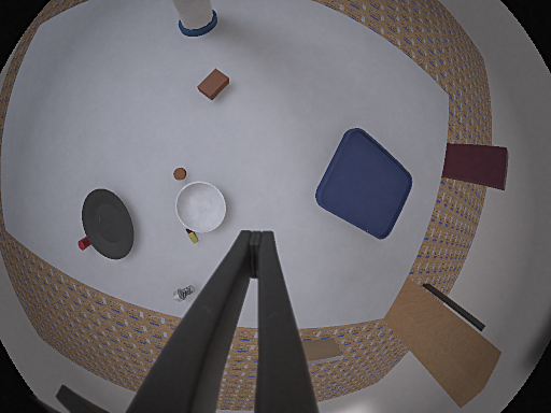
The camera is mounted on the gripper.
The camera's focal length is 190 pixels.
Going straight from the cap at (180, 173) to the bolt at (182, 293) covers 28.2 cm.
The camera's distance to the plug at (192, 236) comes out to 37.7 cm.
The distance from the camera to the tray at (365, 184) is 43.3 cm.
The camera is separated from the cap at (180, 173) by 34.1 cm.
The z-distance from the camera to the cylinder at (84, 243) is 29.9 cm.
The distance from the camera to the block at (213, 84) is 29.7 cm.
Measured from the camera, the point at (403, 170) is 44.1 cm away.
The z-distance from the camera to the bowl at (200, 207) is 37.2 cm.
